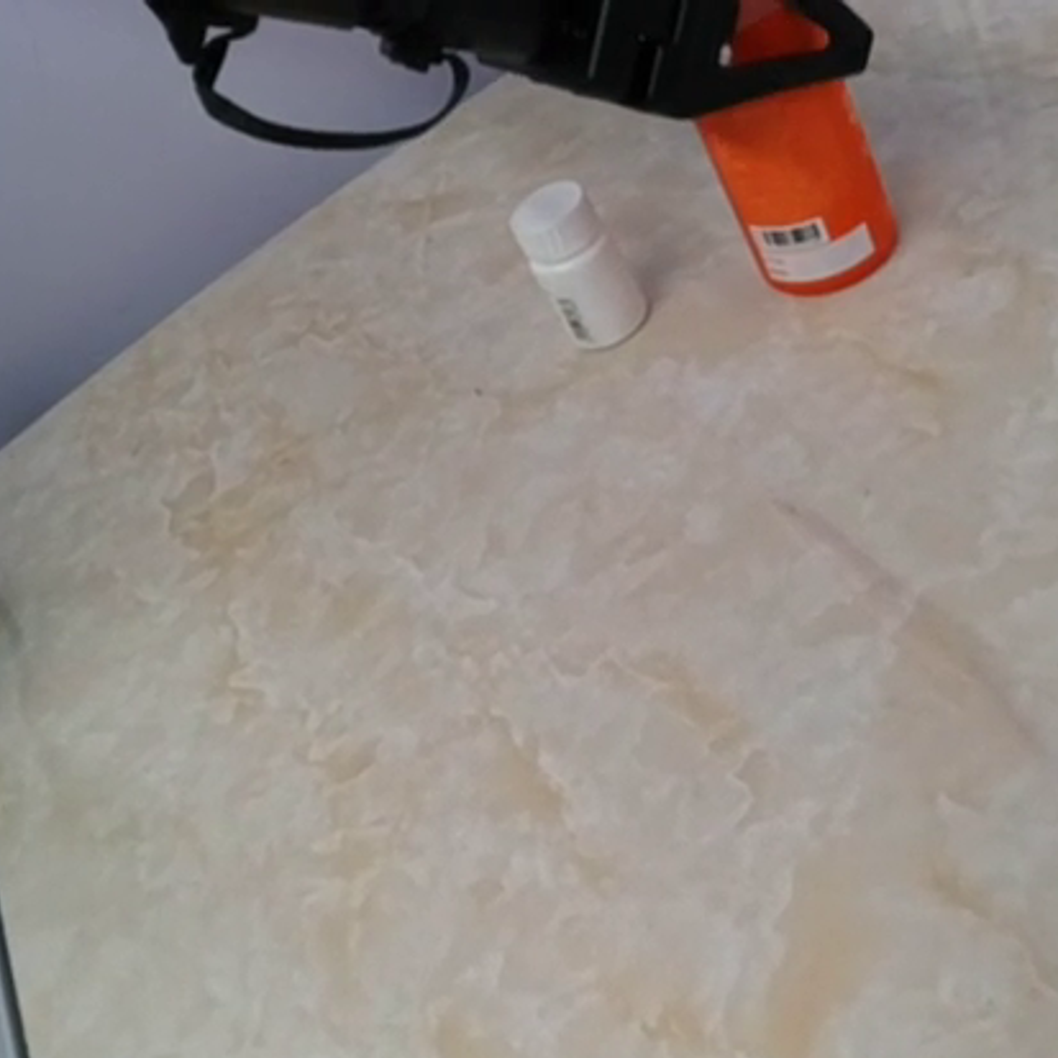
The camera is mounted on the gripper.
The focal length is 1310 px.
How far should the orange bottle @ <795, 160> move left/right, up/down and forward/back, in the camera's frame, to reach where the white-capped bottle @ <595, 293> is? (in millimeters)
68 mm to the left / 32 mm down / 55 mm forward
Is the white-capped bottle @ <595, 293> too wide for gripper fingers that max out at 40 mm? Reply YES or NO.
NO
